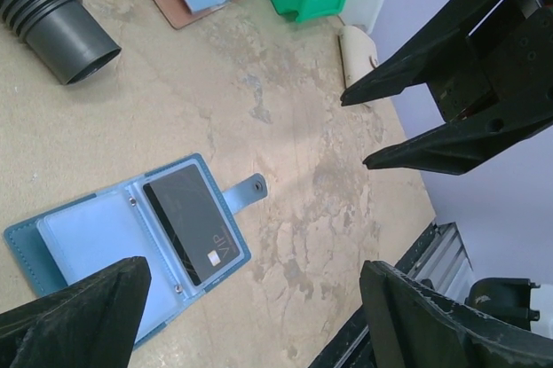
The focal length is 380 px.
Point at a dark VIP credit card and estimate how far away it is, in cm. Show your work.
Location: (177, 193)
Endpoints: (168, 175), (219, 270)
Size in the image = √((219 − 168)² + (270 − 175)²) = 108 px
Physical size ≈ 8.5 cm
Distance = focal length × physical size / size in the image = 380 × 8.5 / 108 = 29.9 cm
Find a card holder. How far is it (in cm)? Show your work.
Location: (159, 217)
Endpoints: (124, 182), (177, 315)
Size in the image = √((177 − 124)² + (315 − 182)²) = 143 px
Physical size ≈ 10.2 cm
Distance = focal length × physical size / size in the image = 380 × 10.2 / 143 = 27.1 cm
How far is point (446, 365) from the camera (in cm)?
7.7
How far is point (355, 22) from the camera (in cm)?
59.1
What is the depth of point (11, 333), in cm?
7.5
